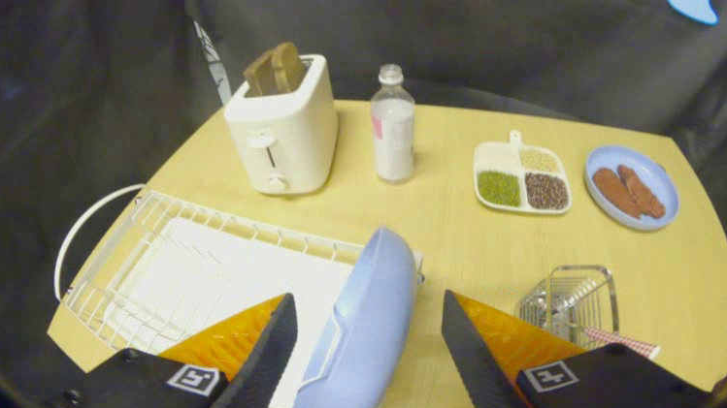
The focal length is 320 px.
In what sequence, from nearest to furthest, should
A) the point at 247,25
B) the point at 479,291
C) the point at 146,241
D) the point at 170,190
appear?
the point at 479,291
the point at 146,241
the point at 170,190
the point at 247,25

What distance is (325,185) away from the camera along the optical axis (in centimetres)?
49.0

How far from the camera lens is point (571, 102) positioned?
0.602 metres

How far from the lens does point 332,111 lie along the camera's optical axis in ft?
1.728

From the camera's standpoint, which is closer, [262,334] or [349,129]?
[262,334]

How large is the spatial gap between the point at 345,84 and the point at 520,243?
2.076ft

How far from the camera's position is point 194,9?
0.594m

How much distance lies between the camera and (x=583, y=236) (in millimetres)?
368

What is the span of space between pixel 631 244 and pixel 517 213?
0.198m

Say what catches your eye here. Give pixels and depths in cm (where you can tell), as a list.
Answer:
- small wire basket (570, 302)
- light blue plate (357, 341)
- table (448, 249): 38.9 cm
- white divided dish (524, 179): 43.5 cm
- spoon (630, 343)
- clear bottle (393, 124)

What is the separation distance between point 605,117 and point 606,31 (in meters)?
0.251

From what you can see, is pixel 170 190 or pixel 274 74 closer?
pixel 274 74

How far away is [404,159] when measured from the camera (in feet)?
1.453

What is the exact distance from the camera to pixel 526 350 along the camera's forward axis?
89 millimetres

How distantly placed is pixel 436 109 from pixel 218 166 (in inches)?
17.64

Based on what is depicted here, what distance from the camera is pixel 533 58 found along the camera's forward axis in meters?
0.558

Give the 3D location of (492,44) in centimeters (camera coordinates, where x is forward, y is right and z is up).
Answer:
(56.7, 28.0, 39.4)

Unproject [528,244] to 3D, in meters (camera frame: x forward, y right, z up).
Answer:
(0.375, 0.214, -0.066)
